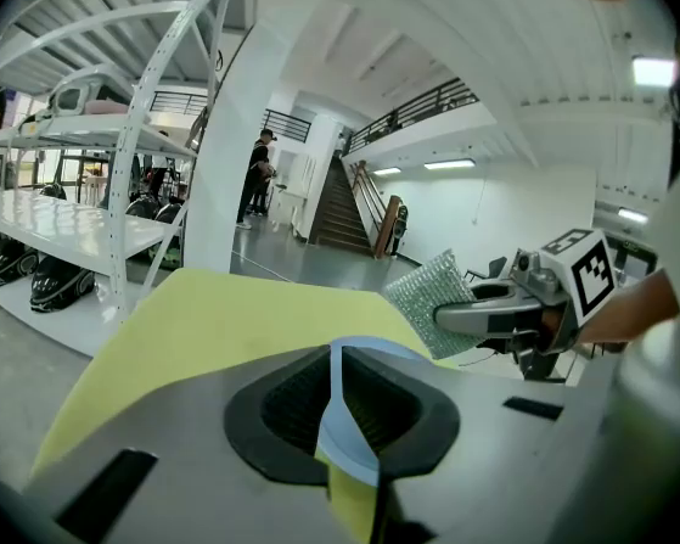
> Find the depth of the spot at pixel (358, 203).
About 4.64m
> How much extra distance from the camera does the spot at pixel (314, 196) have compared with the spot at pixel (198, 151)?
About 2.22m
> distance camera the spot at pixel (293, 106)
About 4.77m
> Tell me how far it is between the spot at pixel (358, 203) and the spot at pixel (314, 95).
About 4.63m
